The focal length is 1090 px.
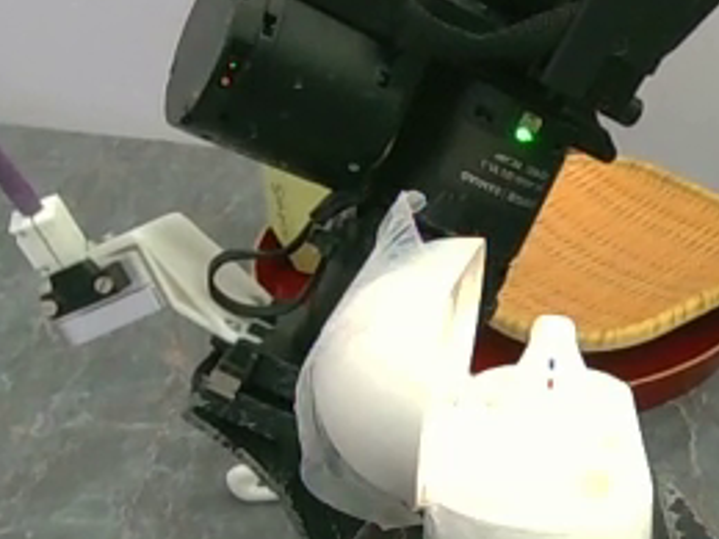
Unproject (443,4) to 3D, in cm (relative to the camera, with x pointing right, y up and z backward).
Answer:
(2.4, 7.3, -30.8)

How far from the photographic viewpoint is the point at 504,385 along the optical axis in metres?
0.124

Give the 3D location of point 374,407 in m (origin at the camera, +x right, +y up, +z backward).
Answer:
(0.002, -0.015, -0.115)

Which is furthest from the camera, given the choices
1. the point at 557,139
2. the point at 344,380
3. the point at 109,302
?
the point at 109,302

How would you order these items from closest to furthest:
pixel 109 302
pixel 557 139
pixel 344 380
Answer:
pixel 344 380
pixel 557 139
pixel 109 302

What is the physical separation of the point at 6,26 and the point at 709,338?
24.48 inches

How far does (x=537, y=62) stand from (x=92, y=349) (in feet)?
1.256

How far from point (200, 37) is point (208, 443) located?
27.2 centimetres

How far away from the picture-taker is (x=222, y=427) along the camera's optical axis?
0.355 meters

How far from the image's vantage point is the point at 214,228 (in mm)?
743

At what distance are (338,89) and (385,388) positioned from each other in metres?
0.199

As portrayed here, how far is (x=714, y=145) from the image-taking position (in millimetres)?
786

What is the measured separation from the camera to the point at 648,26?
11.87 inches

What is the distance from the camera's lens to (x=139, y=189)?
2.627ft

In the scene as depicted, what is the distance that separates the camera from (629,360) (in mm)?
552

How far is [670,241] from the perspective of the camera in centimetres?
65.0

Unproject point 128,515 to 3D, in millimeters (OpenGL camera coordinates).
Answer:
(-101, -110, -500)

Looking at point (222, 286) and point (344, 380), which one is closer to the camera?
point (344, 380)

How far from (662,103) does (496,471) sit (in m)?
0.724

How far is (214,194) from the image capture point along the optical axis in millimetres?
787

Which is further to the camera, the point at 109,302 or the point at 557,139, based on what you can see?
the point at 109,302

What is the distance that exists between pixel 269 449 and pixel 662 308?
292mm
